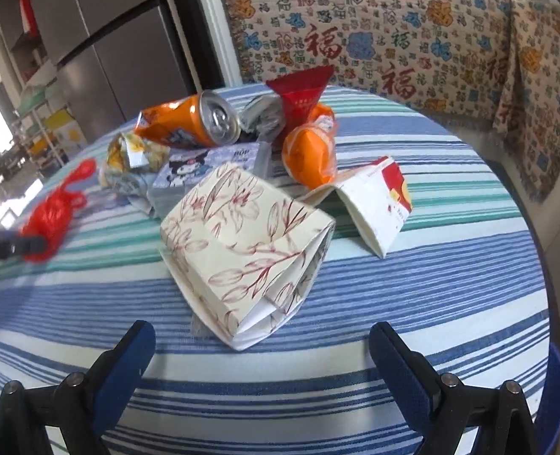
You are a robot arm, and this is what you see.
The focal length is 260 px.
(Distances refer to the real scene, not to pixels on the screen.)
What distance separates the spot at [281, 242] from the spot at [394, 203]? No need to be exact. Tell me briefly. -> About 10 cm.
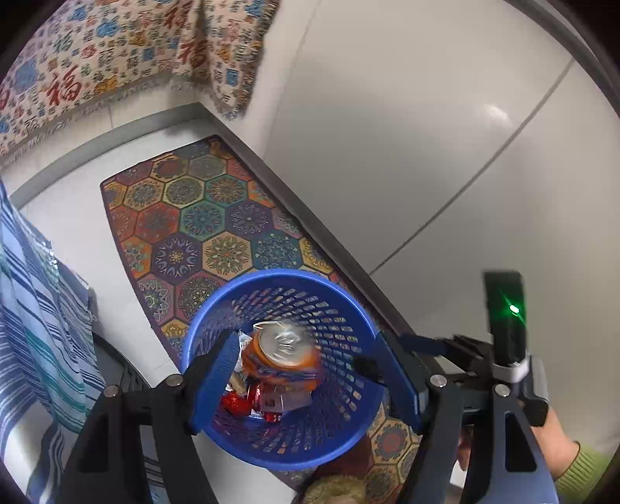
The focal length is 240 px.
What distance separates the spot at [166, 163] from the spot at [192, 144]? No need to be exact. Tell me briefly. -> About 13 cm.
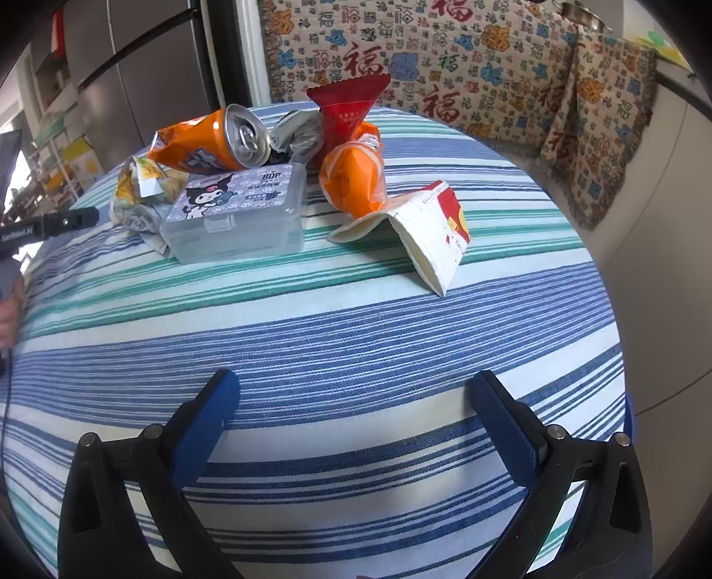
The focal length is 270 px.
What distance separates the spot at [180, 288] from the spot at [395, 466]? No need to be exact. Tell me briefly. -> About 15 cm.
